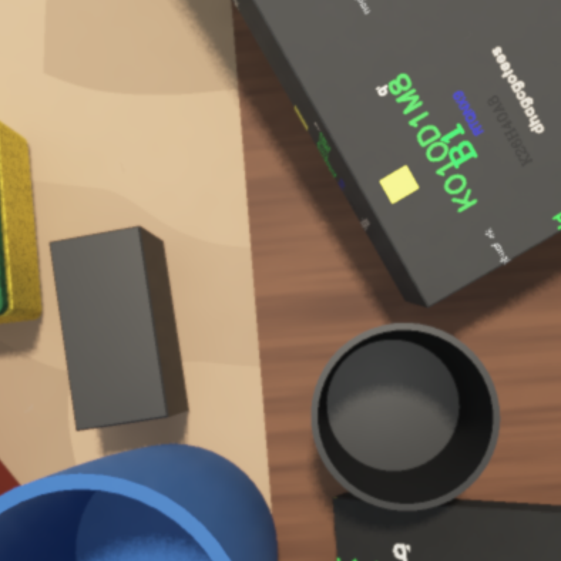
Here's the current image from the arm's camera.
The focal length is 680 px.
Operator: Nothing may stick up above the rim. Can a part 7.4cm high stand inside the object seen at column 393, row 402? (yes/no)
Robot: No
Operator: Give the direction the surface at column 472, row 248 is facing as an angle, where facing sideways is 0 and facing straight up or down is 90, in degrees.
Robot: Roughly 81°
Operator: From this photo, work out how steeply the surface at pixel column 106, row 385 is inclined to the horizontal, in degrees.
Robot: Roughly 0°
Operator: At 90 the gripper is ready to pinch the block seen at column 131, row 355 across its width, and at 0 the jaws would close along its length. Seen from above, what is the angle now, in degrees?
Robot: Roughly 82°
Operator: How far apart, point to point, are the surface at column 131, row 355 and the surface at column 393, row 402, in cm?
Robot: Roughly 8.8cm
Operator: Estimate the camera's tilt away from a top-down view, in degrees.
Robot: Roughly 8°
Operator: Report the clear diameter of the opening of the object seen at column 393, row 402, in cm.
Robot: Roughly 4.7cm
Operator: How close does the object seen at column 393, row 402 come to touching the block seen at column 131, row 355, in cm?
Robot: Roughly 4.6cm
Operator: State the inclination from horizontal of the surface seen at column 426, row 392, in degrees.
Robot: Roughly 0°
